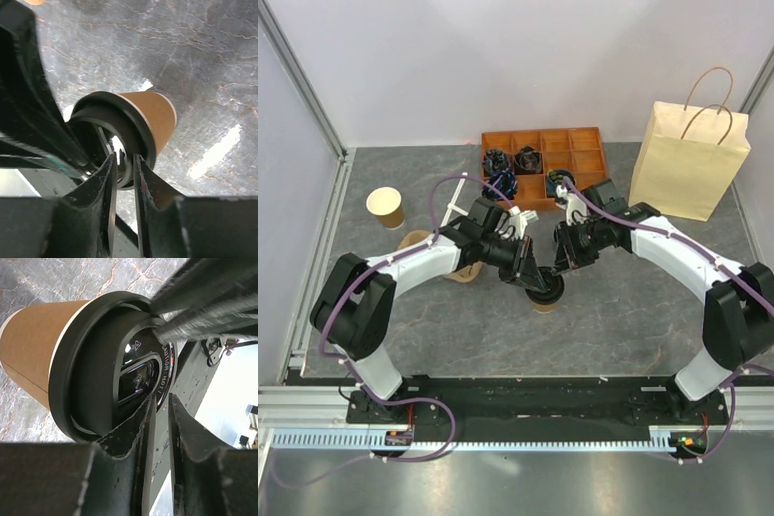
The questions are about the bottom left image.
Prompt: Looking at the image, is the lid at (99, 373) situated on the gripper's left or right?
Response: left

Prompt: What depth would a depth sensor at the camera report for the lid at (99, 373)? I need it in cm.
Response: roughly 11 centimetres

